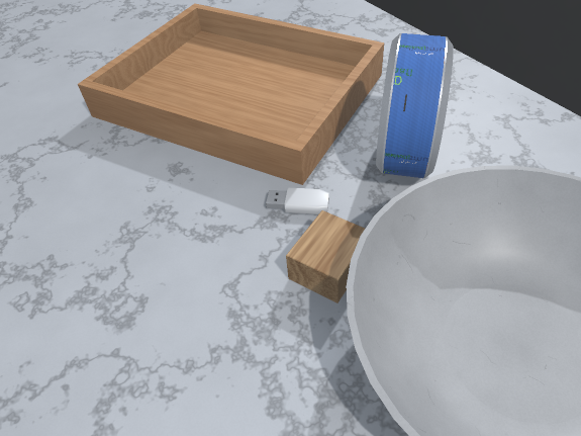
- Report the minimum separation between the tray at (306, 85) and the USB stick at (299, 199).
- 1 centimetre
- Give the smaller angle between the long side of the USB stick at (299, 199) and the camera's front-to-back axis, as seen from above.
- 78°
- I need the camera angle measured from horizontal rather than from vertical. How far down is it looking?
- 48°
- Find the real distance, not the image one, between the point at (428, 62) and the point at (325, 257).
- 12 centimetres
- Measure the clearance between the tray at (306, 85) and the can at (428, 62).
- 3 centimetres
